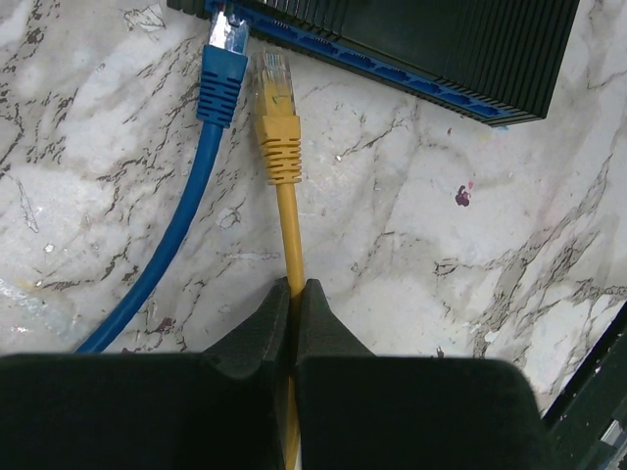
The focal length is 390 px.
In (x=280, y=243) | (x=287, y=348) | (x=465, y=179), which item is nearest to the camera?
(x=287, y=348)

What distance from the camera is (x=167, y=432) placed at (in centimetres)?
3.3

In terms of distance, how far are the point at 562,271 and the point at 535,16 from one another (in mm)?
132

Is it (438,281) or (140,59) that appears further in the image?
(438,281)

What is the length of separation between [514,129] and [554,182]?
0.039m

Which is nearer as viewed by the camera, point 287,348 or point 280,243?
point 287,348

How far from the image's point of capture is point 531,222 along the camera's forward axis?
193 mm

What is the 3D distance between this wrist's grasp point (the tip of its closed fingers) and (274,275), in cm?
1.1

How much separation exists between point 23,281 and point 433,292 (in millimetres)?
160

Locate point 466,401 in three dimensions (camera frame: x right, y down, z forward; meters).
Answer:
(0.013, 0.014, 0.032)

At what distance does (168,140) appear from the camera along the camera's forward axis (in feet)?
0.426

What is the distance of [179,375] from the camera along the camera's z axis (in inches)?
1.39

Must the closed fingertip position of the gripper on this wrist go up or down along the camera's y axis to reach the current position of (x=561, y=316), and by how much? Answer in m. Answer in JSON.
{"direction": "down", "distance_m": 0.024}

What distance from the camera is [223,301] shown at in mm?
146

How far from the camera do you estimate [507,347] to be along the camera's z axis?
203mm

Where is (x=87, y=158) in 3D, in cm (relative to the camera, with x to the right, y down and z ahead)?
(-7.4, -2.6, 12.3)

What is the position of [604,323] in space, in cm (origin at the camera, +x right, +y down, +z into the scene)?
(17.3, 5.0, 22.7)

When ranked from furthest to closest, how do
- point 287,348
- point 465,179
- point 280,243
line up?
1. point 465,179
2. point 280,243
3. point 287,348

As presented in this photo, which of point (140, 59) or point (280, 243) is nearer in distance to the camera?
point (140, 59)

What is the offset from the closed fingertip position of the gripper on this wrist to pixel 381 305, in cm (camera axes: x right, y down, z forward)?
(3.6, 1.1, 2.2)

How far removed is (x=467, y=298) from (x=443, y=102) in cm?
9.3

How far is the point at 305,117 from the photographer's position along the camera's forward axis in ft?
0.472

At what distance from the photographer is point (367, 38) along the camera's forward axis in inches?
4.85

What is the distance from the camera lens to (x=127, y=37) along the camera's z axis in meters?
0.120

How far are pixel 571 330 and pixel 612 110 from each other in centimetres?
12.2

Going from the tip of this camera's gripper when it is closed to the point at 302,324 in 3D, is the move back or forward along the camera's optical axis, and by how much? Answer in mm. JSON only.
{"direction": "back", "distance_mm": 51}

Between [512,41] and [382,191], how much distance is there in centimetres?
7.1
